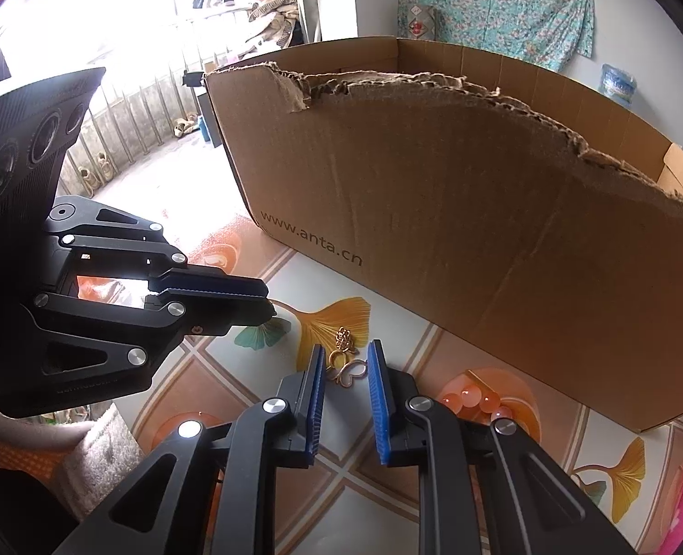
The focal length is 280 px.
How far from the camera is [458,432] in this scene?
0.205 ft

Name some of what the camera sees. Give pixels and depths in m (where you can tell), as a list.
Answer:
- gold butterfly pendant (348, 371): 0.126 m
- orange bead bracelet (478, 400)

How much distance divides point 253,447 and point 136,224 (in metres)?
0.127

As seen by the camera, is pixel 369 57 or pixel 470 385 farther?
pixel 369 57

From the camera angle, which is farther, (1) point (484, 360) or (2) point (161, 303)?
(1) point (484, 360)

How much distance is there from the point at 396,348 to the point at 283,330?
0.190 ft

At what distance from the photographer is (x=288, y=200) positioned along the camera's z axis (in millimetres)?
140

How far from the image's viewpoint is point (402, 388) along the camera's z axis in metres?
0.087

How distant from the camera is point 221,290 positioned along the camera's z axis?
12.2 centimetres

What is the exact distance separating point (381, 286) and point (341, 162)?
0.068 m

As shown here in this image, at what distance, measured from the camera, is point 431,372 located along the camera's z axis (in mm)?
121

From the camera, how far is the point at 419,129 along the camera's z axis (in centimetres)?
6.9

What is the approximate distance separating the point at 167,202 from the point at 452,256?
265mm

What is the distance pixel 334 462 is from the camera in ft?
0.326

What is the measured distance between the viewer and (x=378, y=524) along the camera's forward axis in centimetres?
8.0

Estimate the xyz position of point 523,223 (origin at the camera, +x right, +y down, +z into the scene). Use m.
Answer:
(0.052, -0.016, 0.067)

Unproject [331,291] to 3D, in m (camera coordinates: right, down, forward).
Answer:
(-0.005, 0.008, 0.155)

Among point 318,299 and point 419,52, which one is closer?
point 318,299
